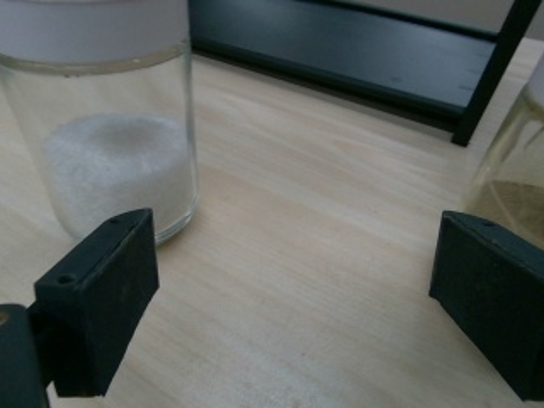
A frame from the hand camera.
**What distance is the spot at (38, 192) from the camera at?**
175 millimetres.

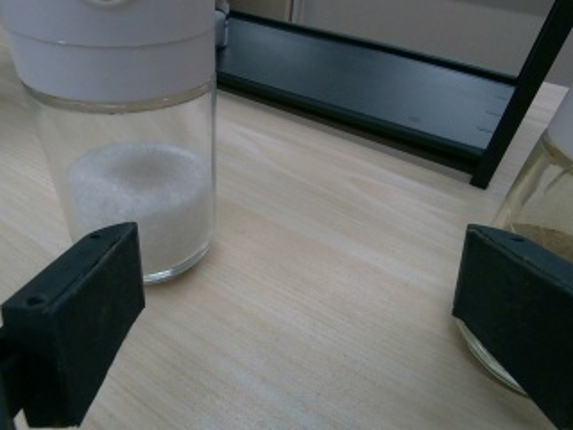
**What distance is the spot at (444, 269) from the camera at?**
188 millimetres.

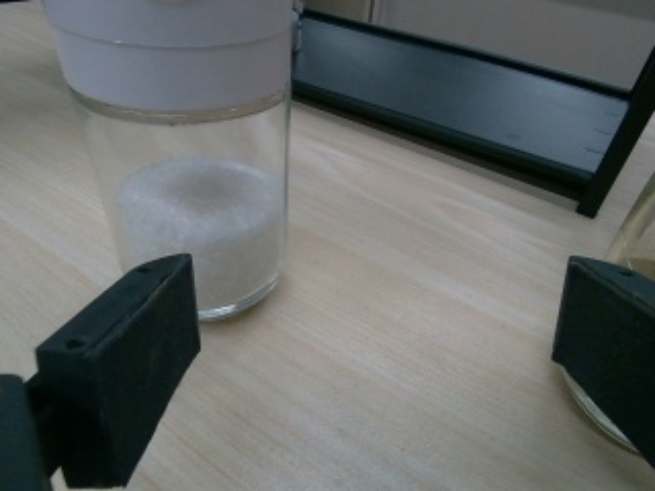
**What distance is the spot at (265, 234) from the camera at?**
145 millimetres.

